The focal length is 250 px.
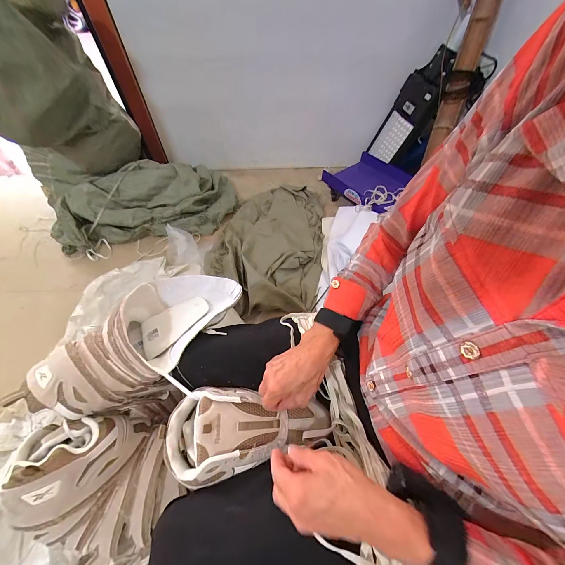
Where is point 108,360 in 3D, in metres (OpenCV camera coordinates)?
(-0.267, 0.120, 0.386)

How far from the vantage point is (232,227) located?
1.046 metres

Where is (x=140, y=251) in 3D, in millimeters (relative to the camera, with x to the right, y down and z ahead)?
(-587, -129, 1044)

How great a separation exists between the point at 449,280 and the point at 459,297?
0.55 inches

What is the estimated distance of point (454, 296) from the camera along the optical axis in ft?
0.612

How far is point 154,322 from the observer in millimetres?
485

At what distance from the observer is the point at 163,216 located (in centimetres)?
103.7

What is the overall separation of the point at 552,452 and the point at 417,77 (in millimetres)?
1442

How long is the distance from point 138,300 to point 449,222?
0.501 metres

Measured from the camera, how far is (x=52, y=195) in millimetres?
1105

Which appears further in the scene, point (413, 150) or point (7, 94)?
point (413, 150)

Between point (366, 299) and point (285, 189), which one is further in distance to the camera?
point (285, 189)

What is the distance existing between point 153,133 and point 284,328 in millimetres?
1236

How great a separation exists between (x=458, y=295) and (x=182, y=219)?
1.074m

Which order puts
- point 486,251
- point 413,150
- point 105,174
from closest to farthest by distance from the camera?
point 486,251, point 105,174, point 413,150

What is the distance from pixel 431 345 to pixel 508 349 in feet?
0.160

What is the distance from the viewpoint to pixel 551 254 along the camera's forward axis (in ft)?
0.486

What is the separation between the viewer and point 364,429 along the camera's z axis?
13.15 inches

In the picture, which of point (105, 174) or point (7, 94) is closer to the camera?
point (7, 94)

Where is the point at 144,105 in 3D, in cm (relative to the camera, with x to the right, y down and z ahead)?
(-60.1, -76.9, 109.7)

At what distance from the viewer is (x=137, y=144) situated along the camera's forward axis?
1152mm

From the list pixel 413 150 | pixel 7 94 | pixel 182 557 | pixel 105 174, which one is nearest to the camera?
pixel 182 557

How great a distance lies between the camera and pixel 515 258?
161mm
